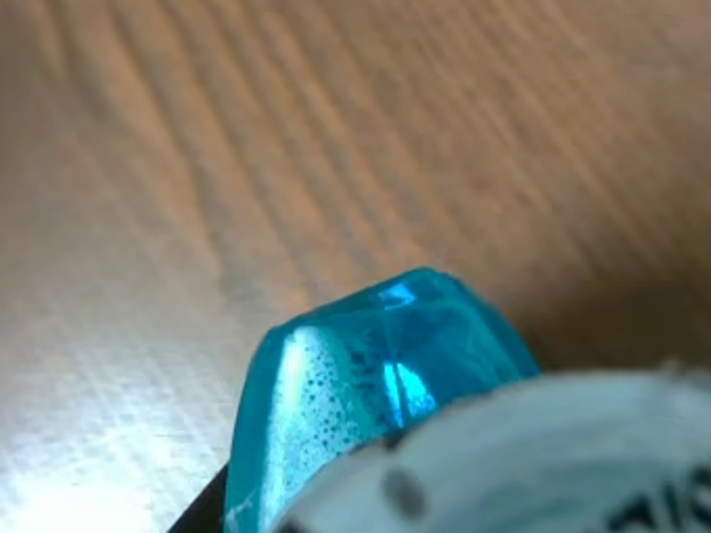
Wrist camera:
How far is the surface at 1,341 from where the picture was taken in millimeters? Roughly is fine. Reply in plain English. -> Depth: 210mm.
How far is the surface at 90,44 from where the picture was taken in millimeters? Roughly is fine. Reply in plain English. -> Depth: 222mm.
How far is the surface at 239,331 from where the picture was taken in millimeters? Roughly is fine. Reply in plain English. -> Depth: 202mm.
